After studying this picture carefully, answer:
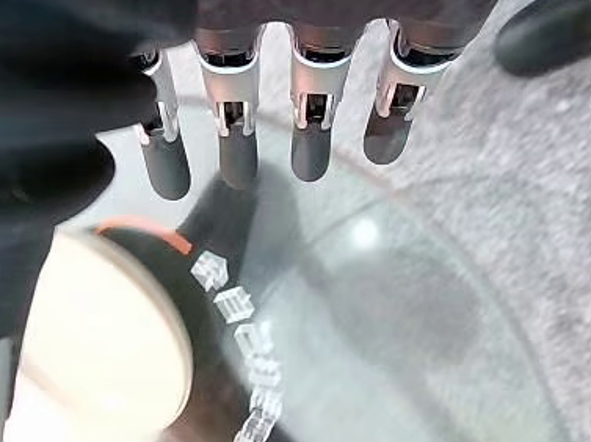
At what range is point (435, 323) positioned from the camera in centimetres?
73.1

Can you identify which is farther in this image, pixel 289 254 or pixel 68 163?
pixel 289 254

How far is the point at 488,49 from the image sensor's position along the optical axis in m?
0.60

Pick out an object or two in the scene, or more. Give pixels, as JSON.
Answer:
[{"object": "plate", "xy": [102, 328]}]

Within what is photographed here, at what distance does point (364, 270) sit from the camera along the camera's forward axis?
74.2cm

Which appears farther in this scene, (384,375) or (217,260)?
(384,375)

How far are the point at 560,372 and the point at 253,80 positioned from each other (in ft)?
2.30

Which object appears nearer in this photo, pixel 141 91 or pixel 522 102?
pixel 141 91

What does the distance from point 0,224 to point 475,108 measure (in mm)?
632

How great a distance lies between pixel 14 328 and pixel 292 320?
0.77m

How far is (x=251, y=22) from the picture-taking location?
10.5 centimetres

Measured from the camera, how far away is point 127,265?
0.34 m

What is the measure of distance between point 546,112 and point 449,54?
53.3 cm

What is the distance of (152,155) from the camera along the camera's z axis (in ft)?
0.50

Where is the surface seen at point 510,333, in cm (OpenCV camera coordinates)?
(29.6, 15.7, 69.7)

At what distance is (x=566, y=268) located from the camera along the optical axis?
64.4 cm

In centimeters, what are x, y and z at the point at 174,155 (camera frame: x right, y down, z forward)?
(-3.7, -2.0, 15.5)

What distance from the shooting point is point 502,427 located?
74.6cm
